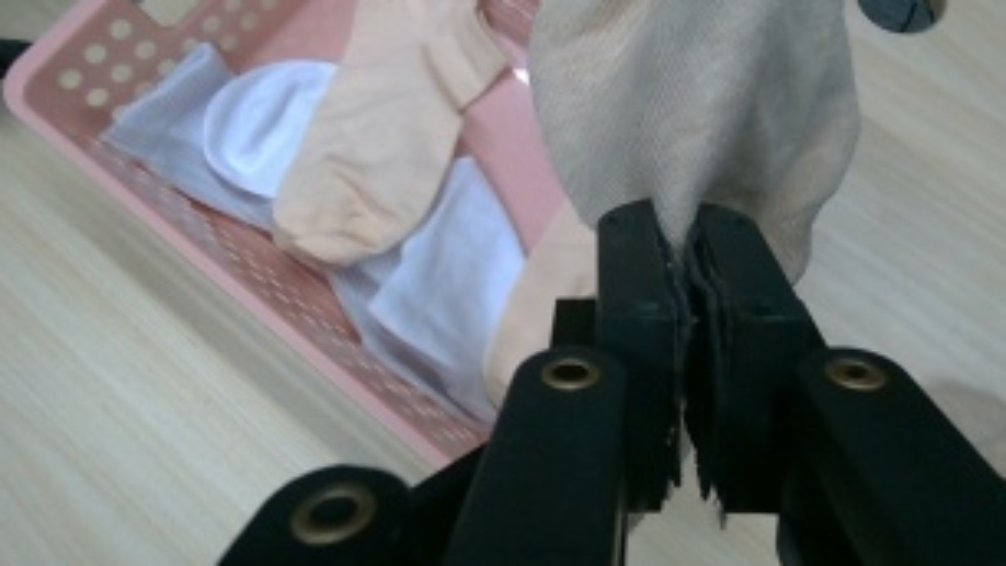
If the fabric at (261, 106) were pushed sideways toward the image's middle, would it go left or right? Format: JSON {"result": "right"}
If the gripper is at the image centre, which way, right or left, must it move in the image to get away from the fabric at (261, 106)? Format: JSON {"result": "right"}
